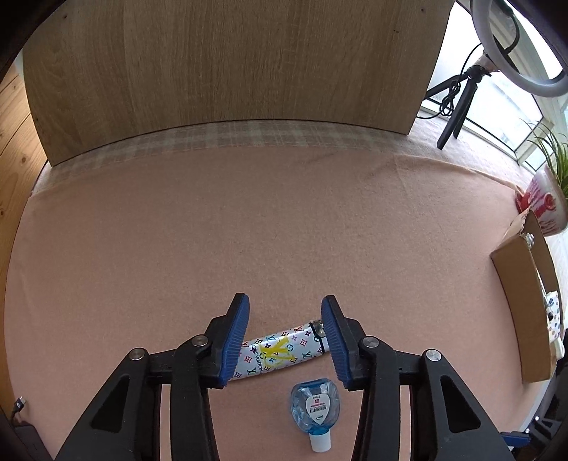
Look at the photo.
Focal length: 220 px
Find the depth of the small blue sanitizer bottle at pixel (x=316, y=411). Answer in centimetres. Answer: 10.4 centimetres
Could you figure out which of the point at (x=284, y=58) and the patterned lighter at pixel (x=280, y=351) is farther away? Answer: the point at (x=284, y=58)
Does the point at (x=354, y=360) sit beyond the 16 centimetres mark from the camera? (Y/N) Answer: N
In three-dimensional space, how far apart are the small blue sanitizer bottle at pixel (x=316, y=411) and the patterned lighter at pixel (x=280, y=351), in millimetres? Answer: 47 millimetres
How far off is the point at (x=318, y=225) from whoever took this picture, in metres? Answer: 0.184 metres
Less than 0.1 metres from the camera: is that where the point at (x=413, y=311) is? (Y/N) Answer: N
